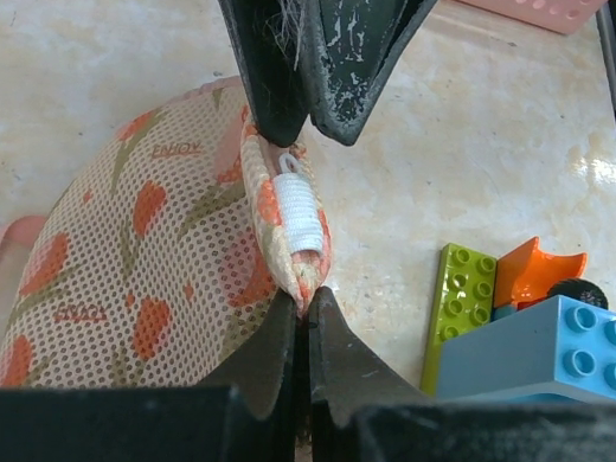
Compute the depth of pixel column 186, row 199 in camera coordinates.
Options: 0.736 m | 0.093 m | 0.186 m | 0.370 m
0.186 m
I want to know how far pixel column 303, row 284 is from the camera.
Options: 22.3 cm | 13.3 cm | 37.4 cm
13.3 cm
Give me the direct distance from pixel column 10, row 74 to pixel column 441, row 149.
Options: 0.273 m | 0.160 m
0.273 m
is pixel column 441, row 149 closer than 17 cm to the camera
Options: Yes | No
No
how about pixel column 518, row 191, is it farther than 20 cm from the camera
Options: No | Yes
Yes
